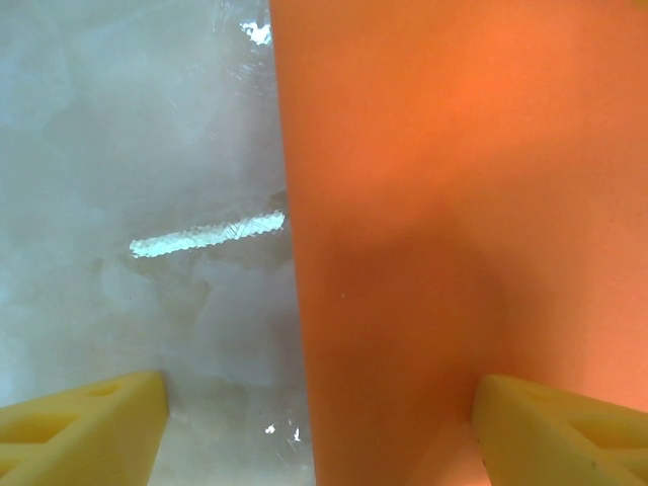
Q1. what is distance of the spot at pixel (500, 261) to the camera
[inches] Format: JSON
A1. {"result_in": 3}

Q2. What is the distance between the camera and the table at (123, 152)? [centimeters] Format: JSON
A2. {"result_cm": 8}

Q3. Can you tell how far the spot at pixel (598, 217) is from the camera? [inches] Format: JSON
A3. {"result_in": 3}

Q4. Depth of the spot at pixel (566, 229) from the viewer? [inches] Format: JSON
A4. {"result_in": 3}

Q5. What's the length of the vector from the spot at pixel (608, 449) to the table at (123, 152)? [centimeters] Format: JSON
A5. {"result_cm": 10}

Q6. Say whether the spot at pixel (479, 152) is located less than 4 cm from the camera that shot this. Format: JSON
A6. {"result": false}

